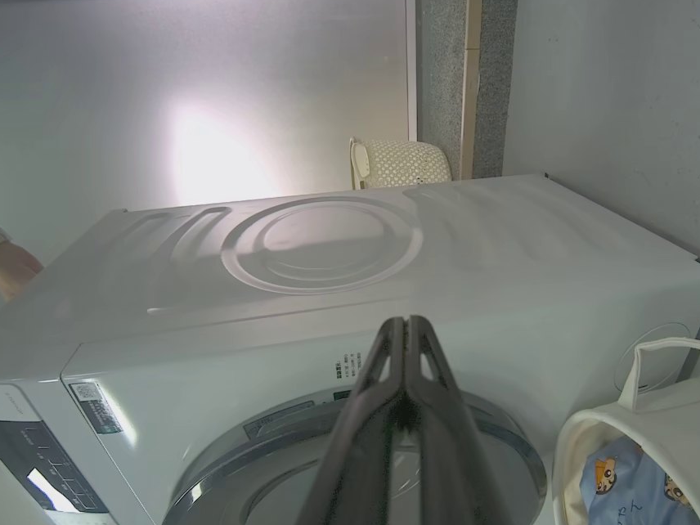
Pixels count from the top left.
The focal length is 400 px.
Distance (pixel (645, 65), pixel (296, 266)) (centimeters) = 45.4
pixel (296, 65) depth (centimeters) = 94.6
pixel (645, 65) compared to pixel (171, 222), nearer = pixel (645, 65)
which farther pixel (612, 269) or pixel (450, 158) = pixel (450, 158)
3D distance between pixel (510, 198) and pixel (450, 158) (centimeters) = 30.0
pixel (510, 198) depth value (centimeters) = 52.8
d(pixel (612, 269), pixel (296, 65)) (centimeters) = 83.7
pixel (296, 266) observed depth (centimeters) = 42.0
